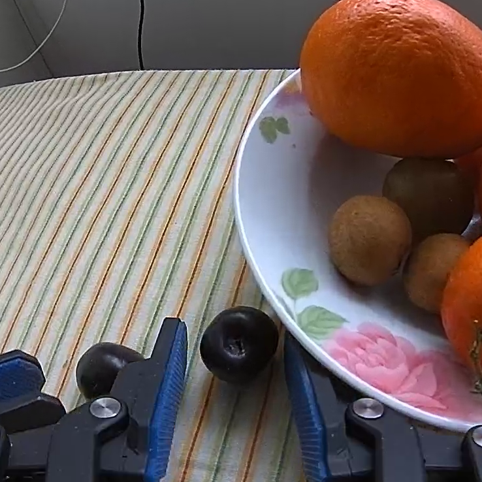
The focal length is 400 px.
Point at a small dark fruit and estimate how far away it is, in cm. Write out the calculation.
Location: (240, 341)
Edges: (214, 318), (264, 368)
Size in pixels = √((264 - 214)² + (368 - 318)²) = 71 px
Physical size ≈ 2.0 cm
Depth = focal length × physical size / size in pixels = 400 × 2.0 / 71 = 11.3 cm
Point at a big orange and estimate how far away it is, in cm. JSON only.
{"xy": [399, 75], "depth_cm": 9.8}
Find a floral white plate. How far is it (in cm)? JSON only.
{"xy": [294, 172], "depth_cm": 14.2}
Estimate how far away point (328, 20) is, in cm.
11.3
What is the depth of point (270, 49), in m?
0.392
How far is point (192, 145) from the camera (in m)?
0.195
